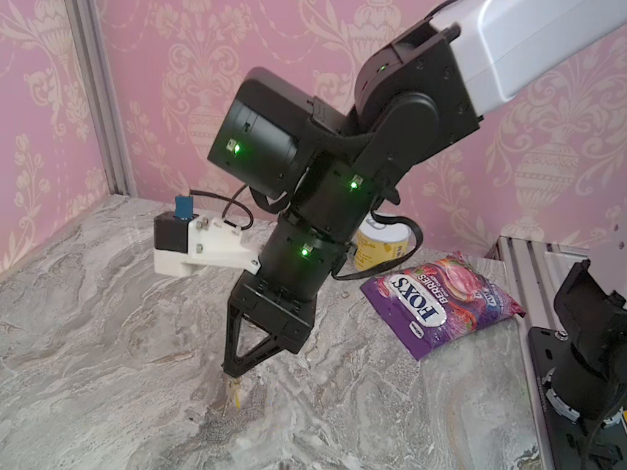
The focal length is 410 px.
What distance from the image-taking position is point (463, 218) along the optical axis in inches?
28.58

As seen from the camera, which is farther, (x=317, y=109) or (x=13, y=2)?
(x=13, y=2)

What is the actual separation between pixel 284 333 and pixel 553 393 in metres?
0.316

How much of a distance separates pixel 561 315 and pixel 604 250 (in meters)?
0.070

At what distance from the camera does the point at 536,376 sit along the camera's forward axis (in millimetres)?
477

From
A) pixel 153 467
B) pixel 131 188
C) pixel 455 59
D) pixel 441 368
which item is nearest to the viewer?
pixel 455 59

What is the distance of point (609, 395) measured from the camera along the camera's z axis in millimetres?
389

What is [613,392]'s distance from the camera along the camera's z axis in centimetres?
38.5

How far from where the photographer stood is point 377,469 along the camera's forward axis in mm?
373

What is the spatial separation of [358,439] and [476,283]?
26.9 centimetres

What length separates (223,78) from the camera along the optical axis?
2.318 feet

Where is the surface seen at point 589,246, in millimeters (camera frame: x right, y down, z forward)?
(441, 21, 701)

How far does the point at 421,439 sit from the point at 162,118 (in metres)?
0.658

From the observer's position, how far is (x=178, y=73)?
0.719 m

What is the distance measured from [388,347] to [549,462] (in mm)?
188

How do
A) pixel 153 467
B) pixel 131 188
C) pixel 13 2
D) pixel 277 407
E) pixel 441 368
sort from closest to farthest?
pixel 153 467 → pixel 277 407 → pixel 441 368 → pixel 13 2 → pixel 131 188

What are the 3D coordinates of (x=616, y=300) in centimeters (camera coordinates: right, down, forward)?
(24.6, 5.2, 35.4)

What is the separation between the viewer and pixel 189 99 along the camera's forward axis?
2.419 ft

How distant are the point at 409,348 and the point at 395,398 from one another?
0.073 m

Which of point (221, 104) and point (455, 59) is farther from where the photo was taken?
point (221, 104)

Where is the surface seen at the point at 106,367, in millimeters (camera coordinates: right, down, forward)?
(-242, 144, 450)

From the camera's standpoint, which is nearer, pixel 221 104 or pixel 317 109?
pixel 317 109

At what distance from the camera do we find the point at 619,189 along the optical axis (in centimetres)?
65.3
